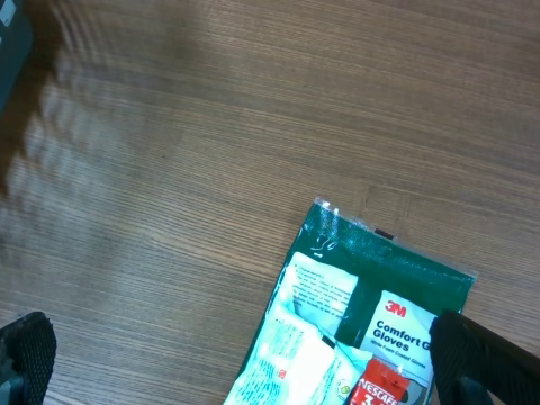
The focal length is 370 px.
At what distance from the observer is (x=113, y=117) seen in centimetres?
31.0

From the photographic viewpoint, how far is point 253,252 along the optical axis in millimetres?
293

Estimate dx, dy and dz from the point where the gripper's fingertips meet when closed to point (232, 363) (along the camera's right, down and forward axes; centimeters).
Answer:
(-2.1, 8.7, 17.6)

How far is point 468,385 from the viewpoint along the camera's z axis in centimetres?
8.1

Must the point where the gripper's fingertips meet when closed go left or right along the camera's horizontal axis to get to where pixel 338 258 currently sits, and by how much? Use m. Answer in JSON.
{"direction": "right", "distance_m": 0.060}

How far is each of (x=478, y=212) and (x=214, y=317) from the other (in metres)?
0.238

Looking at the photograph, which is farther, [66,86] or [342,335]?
[66,86]

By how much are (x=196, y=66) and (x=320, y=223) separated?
18.0 cm

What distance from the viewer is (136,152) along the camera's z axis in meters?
0.304

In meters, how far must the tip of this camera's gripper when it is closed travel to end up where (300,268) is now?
0.192

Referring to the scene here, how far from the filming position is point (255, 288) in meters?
0.287

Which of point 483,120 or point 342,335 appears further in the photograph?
point 483,120

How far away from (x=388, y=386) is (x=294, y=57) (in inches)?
11.13

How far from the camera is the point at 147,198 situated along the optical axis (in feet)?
0.970

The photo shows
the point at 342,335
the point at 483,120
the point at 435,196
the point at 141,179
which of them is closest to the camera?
the point at 342,335

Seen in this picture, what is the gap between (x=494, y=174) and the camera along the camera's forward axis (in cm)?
33.2

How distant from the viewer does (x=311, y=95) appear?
1.097 ft

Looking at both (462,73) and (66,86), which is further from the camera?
(462,73)

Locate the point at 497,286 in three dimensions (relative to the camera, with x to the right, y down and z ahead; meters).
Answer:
(0.184, 0.068, 0.307)

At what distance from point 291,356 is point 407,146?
203 mm

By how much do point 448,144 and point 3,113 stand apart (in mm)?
393

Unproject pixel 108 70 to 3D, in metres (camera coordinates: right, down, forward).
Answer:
(-0.147, -0.120, 0.321)

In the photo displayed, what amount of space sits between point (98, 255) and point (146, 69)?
172mm

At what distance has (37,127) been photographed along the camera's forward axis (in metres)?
0.301

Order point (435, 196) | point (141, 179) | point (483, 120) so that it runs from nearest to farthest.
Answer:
1. point (141, 179)
2. point (435, 196)
3. point (483, 120)

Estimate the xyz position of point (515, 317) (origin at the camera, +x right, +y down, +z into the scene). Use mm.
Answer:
(195, 92, 302)

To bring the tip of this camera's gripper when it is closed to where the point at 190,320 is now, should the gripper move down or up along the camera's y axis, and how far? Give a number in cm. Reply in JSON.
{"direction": "down", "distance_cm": 5.6}
